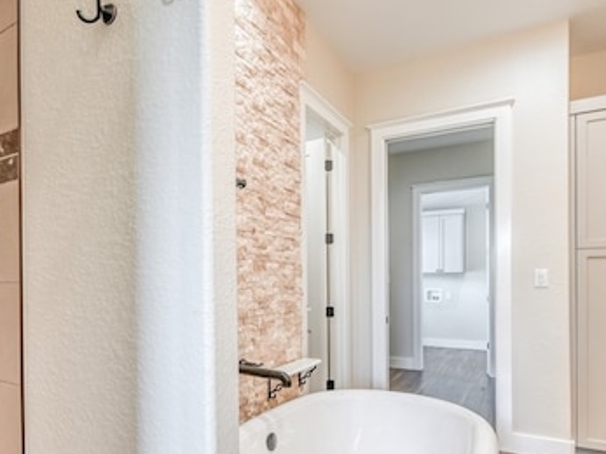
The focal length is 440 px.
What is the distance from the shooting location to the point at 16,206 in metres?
1.02

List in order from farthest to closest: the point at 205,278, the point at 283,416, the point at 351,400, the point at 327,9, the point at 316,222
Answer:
1. the point at 316,222
2. the point at 327,9
3. the point at 351,400
4. the point at 283,416
5. the point at 205,278

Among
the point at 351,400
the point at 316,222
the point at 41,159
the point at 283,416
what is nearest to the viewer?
the point at 41,159

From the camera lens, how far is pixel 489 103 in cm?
325

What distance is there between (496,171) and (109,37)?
284cm

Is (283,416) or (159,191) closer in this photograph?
(159,191)

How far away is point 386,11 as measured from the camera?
2.90 metres

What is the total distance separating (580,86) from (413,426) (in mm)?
2810

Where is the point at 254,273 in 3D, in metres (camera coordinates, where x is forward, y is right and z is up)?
(2.09, -0.25, -0.23)

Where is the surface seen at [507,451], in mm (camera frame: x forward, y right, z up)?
(2943, 1298, -1468)

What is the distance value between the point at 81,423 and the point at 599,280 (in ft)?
10.3

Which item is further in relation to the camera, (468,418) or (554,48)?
(554,48)

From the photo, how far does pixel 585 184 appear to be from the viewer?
3072mm

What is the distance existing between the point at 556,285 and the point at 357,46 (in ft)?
6.61

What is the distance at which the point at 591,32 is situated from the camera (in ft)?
10.8

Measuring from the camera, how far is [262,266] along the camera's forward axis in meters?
2.18

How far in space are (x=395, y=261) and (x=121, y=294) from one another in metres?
5.14

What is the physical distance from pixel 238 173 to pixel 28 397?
1317 millimetres

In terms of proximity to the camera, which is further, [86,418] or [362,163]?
[362,163]

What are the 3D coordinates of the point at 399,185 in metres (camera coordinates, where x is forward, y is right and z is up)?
(5.73, 1.11, 0.46)

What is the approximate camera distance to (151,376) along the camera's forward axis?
28.9 inches

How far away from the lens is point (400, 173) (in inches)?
226

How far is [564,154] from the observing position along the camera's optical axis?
3054 millimetres
